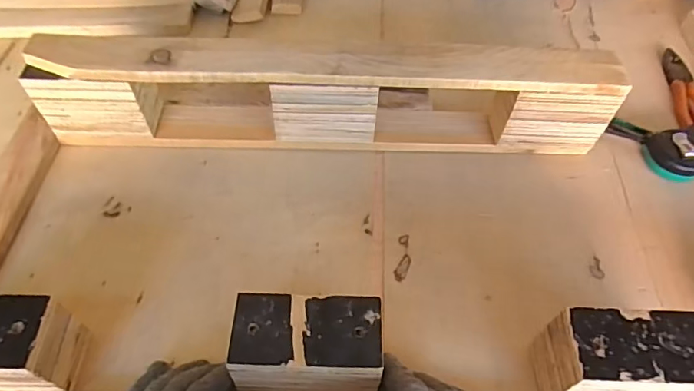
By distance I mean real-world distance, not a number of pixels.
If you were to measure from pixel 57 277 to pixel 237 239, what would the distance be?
0.596ft

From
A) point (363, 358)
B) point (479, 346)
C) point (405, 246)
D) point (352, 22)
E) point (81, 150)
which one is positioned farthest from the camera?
point (352, 22)

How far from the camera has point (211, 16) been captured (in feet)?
2.489

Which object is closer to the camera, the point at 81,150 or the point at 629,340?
the point at 629,340

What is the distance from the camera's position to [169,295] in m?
0.499

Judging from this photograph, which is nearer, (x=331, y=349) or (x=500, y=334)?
(x=331, y=349)

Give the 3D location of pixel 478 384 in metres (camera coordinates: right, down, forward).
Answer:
(0.119, 0.171, 0.452)

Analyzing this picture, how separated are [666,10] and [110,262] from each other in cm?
88.5

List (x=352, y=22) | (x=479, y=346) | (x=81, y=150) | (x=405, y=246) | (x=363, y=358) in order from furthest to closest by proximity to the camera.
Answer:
(x=352, y=22)
(x=81, y=150)
(x=405, y=246)
(x=479, y=346)
(x=363, y=358)

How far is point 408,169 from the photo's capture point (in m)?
0.604

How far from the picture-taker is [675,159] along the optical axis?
58.9cm

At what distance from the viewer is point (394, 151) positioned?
61.9cm

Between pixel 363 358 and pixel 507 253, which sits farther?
pixel 507 253

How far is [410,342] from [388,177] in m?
0.202

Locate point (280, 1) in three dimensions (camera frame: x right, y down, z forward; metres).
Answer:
(-0.103, -0.302, 0.773)

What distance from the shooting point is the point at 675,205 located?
58.0 centimetres

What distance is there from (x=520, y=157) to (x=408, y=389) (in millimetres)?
352

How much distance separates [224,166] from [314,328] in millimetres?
276

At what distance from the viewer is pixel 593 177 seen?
0.607 m

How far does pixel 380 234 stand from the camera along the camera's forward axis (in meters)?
0.548

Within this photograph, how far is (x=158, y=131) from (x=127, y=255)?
162mm

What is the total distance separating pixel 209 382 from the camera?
393mm

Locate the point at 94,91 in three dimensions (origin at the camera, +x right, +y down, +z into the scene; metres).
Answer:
(-0.275, -0.113, 0.539)
